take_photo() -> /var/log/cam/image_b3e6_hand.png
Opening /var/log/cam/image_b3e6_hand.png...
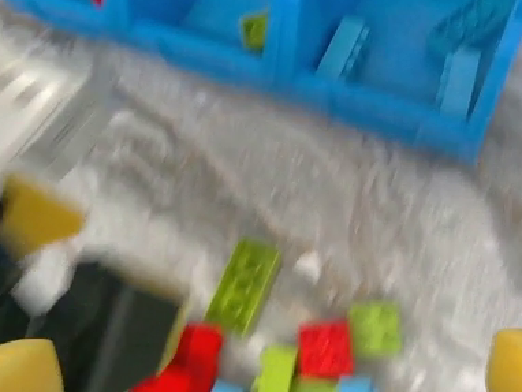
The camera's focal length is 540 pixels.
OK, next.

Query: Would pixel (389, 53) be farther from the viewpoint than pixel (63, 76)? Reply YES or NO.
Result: YES
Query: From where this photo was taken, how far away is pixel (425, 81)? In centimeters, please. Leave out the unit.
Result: 43.1
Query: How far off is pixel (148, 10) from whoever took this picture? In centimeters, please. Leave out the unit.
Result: 45.3
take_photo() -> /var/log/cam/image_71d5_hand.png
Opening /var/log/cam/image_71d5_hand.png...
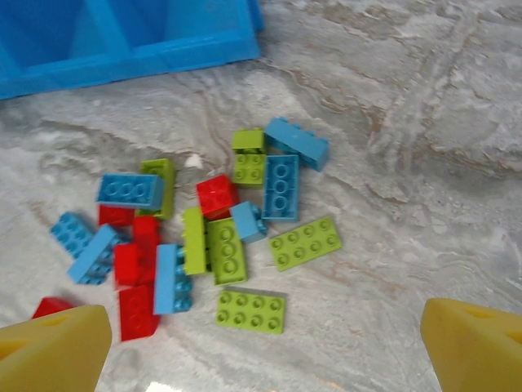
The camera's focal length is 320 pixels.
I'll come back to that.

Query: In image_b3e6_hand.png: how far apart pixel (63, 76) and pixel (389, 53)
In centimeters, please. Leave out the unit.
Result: 31.5
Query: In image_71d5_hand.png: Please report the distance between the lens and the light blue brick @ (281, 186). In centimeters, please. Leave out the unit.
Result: 31.4
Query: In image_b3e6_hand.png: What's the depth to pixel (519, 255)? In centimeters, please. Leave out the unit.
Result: 37.1
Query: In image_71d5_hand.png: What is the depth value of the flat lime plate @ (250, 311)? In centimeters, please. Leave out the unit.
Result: 29.2
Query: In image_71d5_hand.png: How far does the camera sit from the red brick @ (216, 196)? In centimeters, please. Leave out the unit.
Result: 30.2
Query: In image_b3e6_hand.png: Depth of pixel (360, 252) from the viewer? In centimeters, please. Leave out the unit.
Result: 39.3
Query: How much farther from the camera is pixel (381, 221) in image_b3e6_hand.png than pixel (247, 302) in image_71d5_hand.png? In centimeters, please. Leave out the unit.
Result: 10.4
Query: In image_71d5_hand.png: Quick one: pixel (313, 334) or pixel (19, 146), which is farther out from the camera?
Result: pixel (19, 146)
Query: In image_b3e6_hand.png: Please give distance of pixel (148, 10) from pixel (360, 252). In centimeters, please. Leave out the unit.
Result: 27.1
